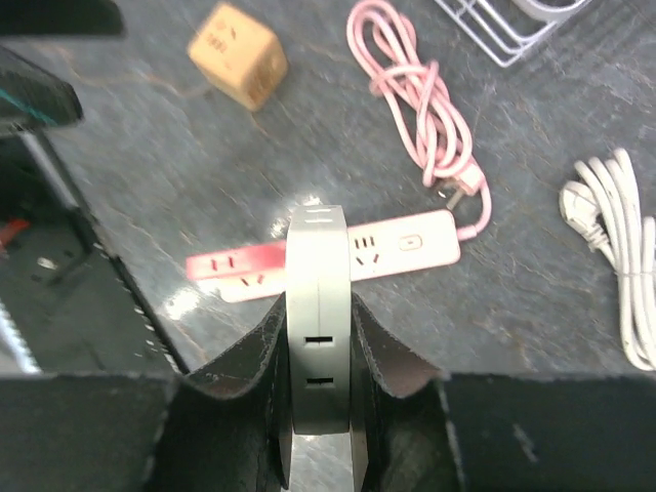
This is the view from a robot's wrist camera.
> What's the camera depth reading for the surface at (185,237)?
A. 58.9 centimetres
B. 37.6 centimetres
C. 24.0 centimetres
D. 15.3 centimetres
B
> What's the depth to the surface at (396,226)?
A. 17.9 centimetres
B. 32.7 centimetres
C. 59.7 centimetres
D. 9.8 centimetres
B
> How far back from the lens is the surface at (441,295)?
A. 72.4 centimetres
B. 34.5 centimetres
B
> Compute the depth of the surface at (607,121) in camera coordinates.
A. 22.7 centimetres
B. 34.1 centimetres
B
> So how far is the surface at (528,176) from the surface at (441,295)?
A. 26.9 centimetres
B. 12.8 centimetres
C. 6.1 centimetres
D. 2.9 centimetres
B
